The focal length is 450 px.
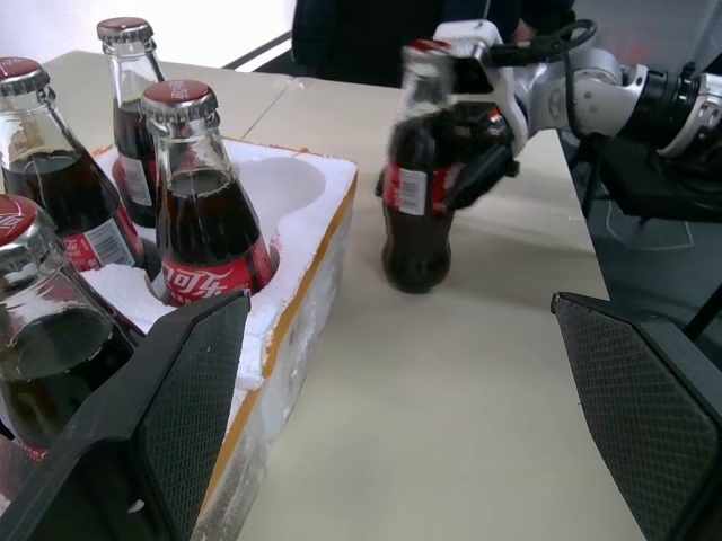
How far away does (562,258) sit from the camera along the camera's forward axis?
39.6 cm

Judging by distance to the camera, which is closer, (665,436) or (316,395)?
(665,436)

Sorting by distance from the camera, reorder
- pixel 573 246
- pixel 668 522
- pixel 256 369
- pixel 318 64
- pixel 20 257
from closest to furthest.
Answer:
pixel 668 522 → pixel 20 257 → pixel 256 369 → pixel 573 246 → pixel 318 64

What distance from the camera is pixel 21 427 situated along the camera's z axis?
0.130 meters

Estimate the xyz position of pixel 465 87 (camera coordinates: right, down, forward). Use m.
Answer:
(0.072, -0.124, 0.298)

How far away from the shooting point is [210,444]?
0.252ft

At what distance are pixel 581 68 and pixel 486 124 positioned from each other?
114 mm

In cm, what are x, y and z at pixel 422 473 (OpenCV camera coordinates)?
(3.6, 11.5, 24.9)

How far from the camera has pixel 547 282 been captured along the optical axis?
0.371 metres

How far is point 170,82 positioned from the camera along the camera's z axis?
0.183 m

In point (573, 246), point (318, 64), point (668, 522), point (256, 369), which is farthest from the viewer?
point (318, 64)

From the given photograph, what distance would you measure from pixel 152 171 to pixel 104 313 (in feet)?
0.538

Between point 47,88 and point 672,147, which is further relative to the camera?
point 672,147

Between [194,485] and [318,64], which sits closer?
[194,485]

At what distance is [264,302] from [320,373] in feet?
0.321

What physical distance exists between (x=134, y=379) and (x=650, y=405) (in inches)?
3.07

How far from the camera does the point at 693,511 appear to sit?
0.060 metres

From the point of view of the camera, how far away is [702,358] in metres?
0.067

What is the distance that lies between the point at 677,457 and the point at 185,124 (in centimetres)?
18.1

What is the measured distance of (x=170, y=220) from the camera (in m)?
0.196

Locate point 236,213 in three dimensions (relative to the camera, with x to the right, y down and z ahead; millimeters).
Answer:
(-56, -26, 204)

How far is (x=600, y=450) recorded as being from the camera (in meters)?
0.083

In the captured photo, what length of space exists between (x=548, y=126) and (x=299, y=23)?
66.6cm
